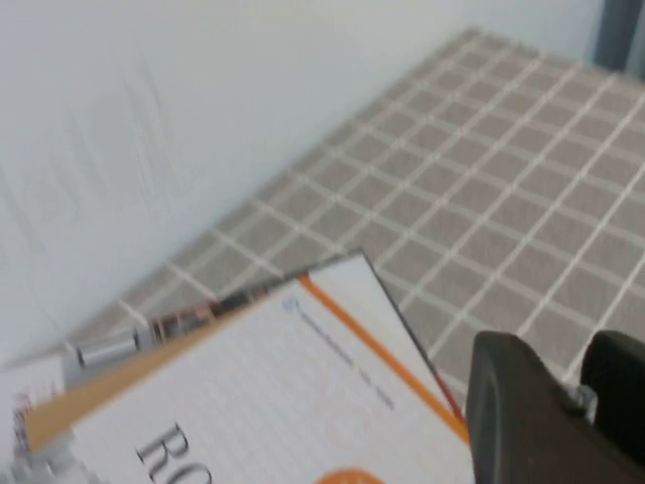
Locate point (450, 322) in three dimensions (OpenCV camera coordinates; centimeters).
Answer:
(9.6, 5.2, 43.7)

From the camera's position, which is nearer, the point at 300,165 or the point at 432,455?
the point at 432,455

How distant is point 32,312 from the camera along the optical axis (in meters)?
0.436

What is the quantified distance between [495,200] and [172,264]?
27.9 centimetres

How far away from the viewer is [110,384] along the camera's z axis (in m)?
0.405

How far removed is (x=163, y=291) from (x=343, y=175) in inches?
7.78

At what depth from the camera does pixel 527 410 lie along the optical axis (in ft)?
0.267

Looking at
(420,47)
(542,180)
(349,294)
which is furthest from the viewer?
(420,47)

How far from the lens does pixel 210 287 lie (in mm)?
486

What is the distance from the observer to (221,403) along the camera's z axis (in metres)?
0.381

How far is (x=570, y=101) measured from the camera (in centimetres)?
62.2

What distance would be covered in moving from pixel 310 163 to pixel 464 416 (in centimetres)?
30.2

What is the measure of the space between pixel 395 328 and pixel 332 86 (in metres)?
0.267

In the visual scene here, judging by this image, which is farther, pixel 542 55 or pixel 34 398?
pixel 542 55

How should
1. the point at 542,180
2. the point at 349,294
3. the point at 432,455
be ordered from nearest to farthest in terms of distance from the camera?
the point at 432,455, the point at 349,294, the point at 542,180

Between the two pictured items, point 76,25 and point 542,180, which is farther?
point 542,180

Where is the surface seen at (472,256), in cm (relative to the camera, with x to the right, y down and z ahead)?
(12.2, 0.5, 47.9)

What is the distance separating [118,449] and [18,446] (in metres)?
0.075

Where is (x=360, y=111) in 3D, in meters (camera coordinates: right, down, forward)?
(0.047, -0.148, 0.650)

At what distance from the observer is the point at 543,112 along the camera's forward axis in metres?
0.612

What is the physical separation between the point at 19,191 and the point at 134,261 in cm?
11.8

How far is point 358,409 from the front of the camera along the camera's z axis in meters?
0.368

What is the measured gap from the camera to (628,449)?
9.6cm
